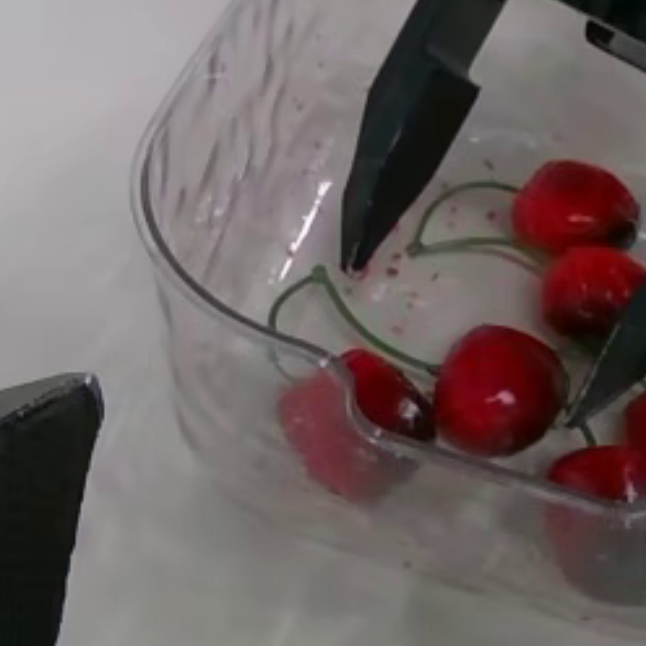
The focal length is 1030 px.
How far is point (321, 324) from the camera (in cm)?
24.8
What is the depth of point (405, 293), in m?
0.258
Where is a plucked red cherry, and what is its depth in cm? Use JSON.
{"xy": [498, 397], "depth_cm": 22.6}
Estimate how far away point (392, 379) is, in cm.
22.7
